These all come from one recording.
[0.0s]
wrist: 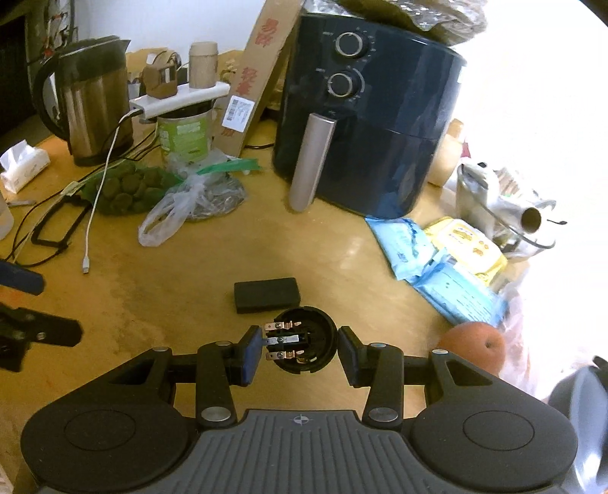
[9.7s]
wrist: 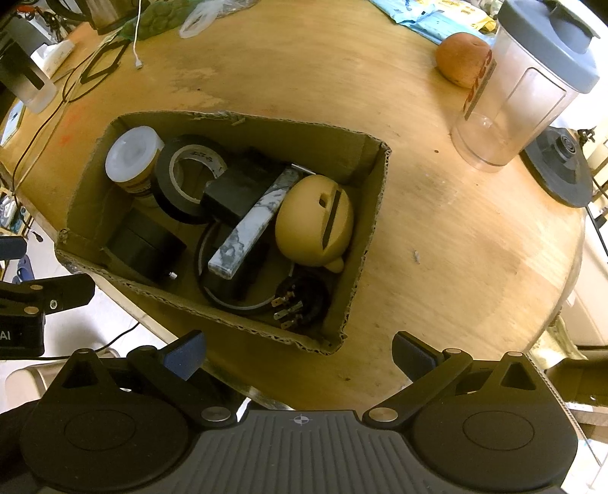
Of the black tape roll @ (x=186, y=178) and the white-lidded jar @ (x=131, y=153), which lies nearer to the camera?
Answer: The white-lidded jar.
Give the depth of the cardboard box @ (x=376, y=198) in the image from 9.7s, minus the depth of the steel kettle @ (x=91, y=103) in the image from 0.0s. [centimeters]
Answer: -21.0 centimeters.
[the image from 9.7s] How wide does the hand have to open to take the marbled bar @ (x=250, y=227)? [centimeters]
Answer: ~1.6 centimeters.
